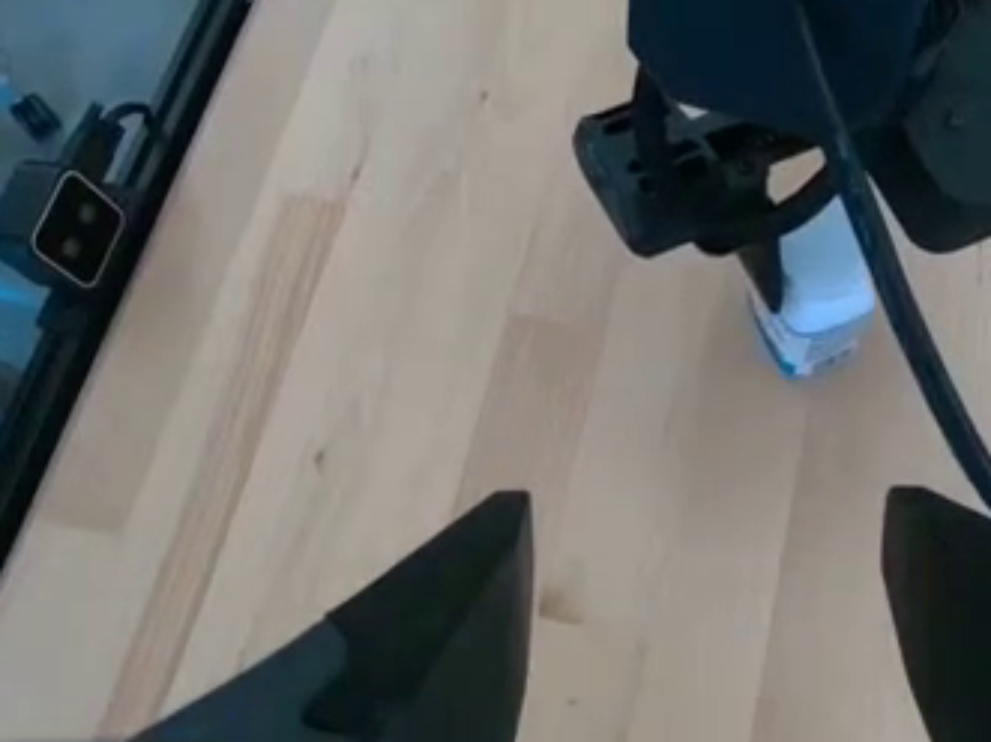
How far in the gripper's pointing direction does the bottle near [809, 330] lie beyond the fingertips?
265 mm in the pointing direction.
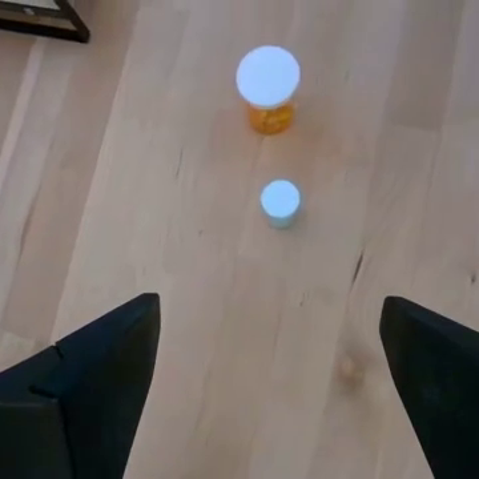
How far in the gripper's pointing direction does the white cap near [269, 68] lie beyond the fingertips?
233 mm in the pointing direction.
